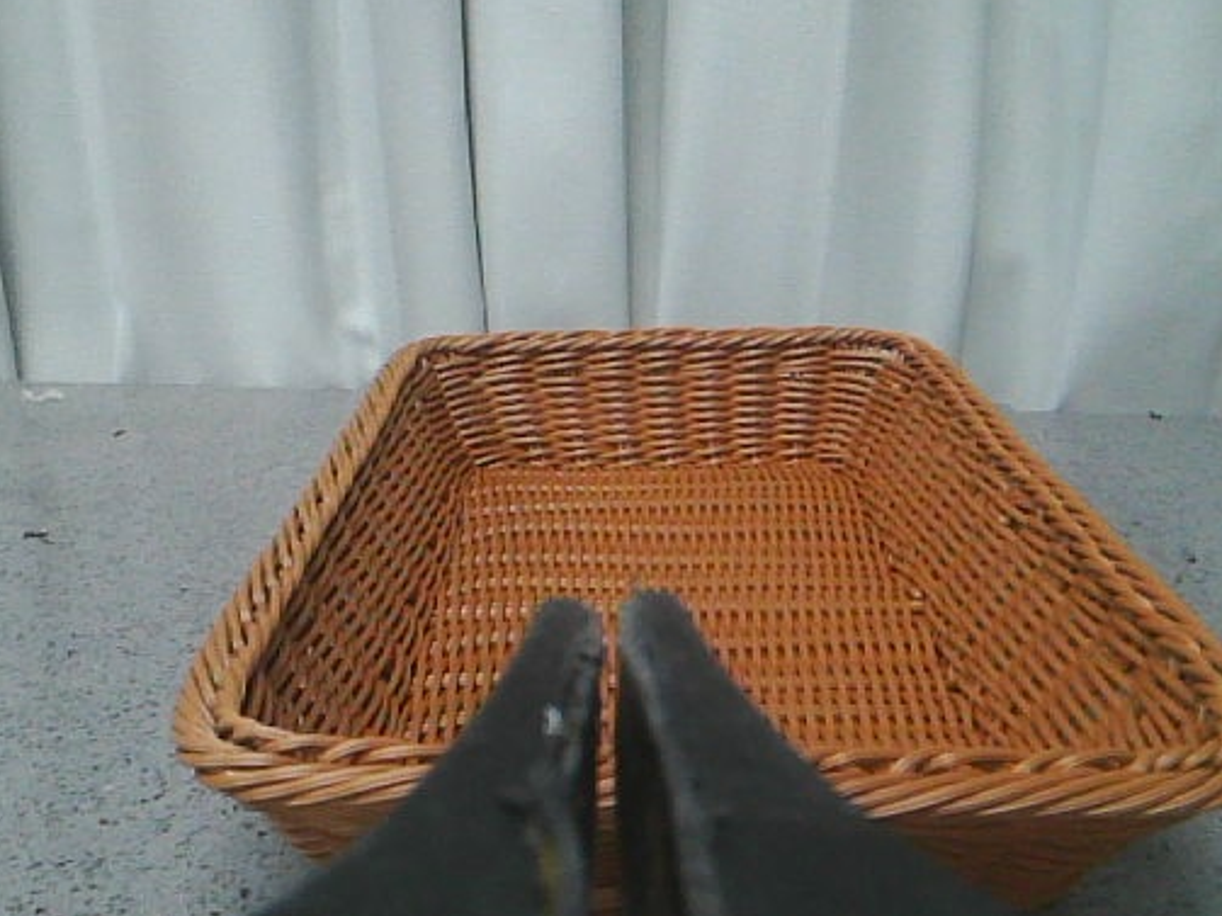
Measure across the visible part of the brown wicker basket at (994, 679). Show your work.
Actual size ≈ 24.5 cm
Edge pixels: (254, 568), (1214, 637)
Apparent size = √((1214 - 254)² + (637 - 568)²) = 962 px
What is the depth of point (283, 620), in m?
0.31
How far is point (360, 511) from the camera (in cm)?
39.7
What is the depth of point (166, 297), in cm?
69.2
